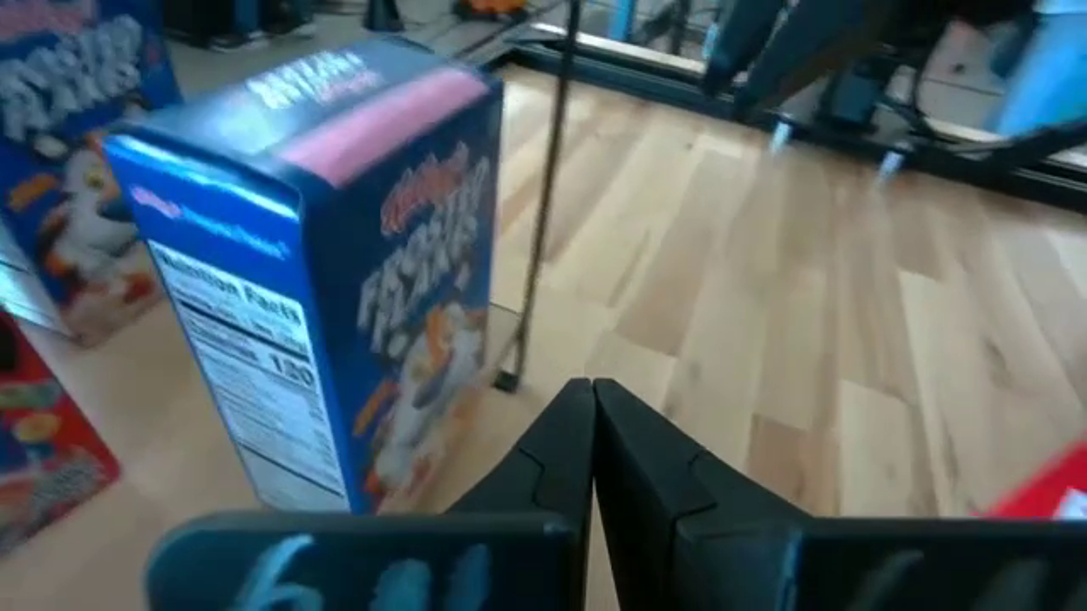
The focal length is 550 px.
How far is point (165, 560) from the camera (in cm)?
3.6
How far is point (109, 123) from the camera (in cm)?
18.5
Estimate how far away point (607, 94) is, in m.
0.599
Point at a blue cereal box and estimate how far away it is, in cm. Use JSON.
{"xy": [308, 184], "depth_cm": 8.6}
